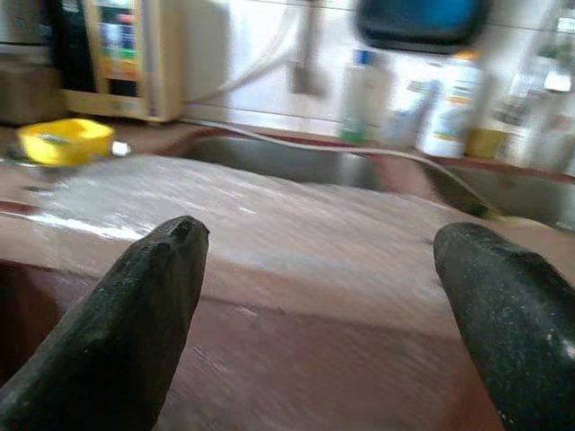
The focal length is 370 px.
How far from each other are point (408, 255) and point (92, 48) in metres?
0.717

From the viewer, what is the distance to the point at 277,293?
37.5 cm

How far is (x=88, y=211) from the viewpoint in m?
0.403

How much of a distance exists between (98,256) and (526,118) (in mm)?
846

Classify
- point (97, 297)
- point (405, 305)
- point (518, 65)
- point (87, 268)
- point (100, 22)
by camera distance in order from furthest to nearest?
1. point (518, 65)
2. point (100, 22)
3. point (87, 268)
4. point (405, 305)
5. point (97, 297)

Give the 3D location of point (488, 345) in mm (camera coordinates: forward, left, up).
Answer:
(75, -43, -28)

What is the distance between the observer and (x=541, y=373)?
0.061m

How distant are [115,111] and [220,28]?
30.6cm

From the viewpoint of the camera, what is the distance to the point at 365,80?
776 millimetres

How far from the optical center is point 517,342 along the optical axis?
6.6cm

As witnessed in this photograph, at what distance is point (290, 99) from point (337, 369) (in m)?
0.646

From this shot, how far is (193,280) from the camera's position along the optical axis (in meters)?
0.089

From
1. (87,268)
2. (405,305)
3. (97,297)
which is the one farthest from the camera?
(87,268)

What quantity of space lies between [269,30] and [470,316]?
0.856m

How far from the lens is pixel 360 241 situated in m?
0.387

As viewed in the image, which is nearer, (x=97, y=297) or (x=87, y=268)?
(x=97, y=297)

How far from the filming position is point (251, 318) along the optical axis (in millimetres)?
398

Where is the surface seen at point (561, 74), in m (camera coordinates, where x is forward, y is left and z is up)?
(0.707, -0.551, 0.271)

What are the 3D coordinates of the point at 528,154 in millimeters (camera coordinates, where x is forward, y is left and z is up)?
(790, -542, 124)

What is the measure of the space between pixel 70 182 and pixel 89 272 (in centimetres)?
12.5

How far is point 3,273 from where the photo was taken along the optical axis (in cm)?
48.6

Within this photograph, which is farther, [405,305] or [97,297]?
[405,305]
